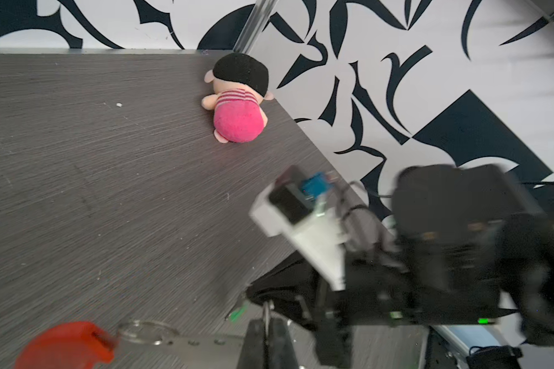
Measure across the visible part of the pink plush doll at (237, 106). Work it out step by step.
Physical span ~ 16.9 cm
Endpoints: (237, 53), (237, 142)
Span in pixels = 142 - 53 = 89 px
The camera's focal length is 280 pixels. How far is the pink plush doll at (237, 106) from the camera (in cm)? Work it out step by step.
Distance from the camera = focal length * physical span / span in pixels = 280 * 16.9 / 89 = 53.2 cm
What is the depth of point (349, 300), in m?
0.224
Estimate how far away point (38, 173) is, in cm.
31.4
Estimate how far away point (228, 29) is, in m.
0.718
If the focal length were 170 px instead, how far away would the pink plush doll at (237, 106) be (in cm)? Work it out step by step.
Distance from the camera = focal length * physical span / span in pixels = 170 * 16.9 / 89 = 32.3 cm
